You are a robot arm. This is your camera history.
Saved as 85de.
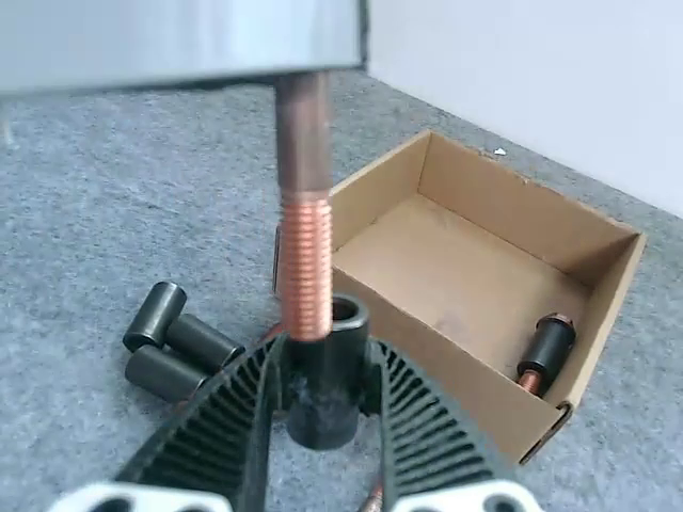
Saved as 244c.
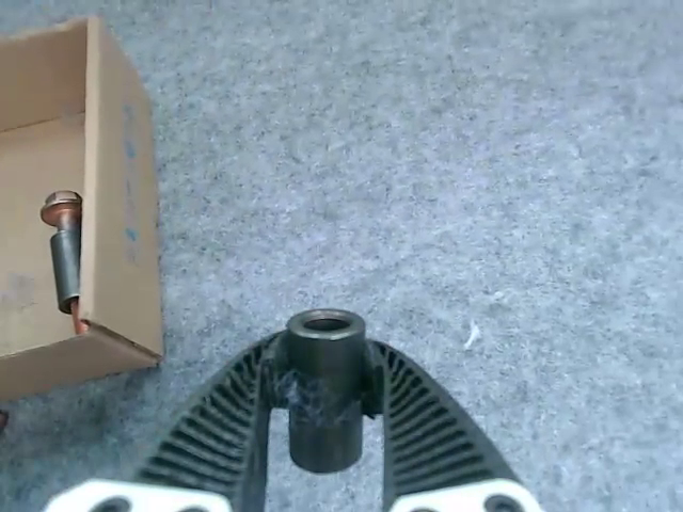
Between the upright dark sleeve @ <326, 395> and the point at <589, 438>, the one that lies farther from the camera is the point at <589, 438>.
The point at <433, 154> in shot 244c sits 233 millimeters from the camera.
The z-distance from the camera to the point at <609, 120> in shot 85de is 402 millimeters.
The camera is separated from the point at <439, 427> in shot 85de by 91 millimeters.
